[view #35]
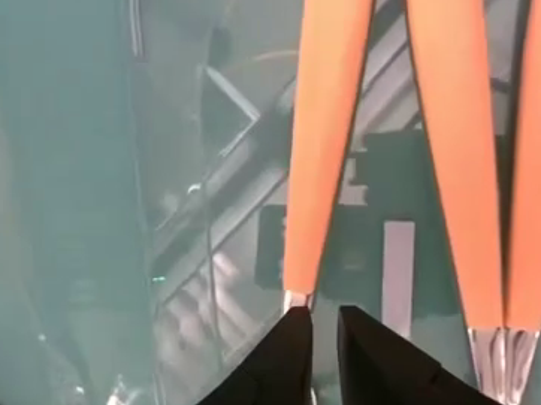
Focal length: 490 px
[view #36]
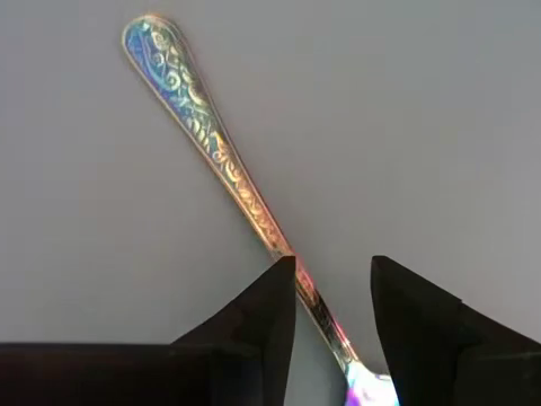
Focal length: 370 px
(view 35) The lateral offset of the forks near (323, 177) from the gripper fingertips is 0.4 cm right.
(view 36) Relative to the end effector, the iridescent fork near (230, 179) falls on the left.
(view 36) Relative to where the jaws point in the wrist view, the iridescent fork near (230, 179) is 2.4 cm up.
